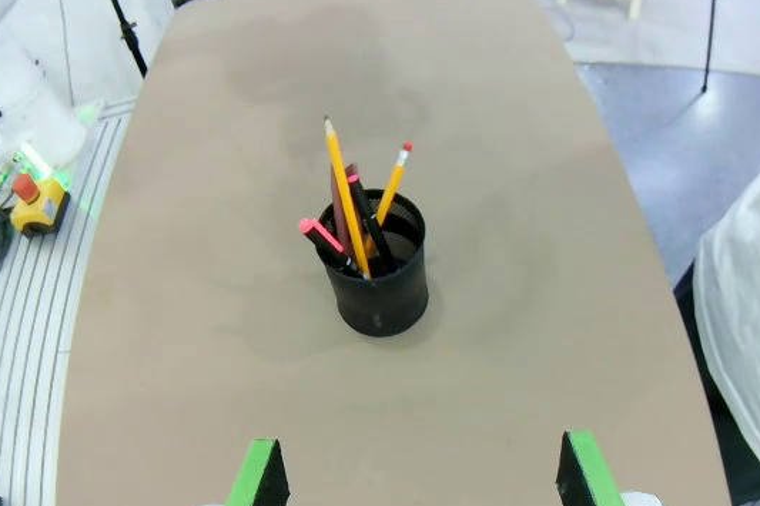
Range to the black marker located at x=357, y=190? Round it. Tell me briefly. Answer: Maybe 0.37 m.
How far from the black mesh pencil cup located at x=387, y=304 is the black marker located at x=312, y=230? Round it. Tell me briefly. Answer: Just about 0.08 m.
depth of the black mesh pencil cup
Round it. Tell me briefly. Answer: Depth: 0.40 m.
